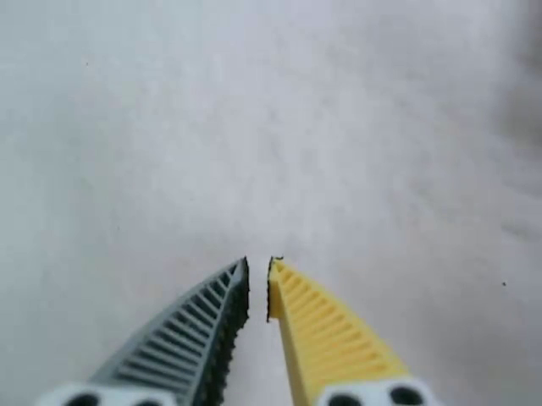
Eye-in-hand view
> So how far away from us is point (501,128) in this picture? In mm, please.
187 mm
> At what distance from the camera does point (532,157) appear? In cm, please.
18.1 cm
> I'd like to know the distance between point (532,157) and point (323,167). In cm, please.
9.8 cm
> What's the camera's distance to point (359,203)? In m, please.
0.180 m
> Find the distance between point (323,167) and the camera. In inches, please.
7.4 in
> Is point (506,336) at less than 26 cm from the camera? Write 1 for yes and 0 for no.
1
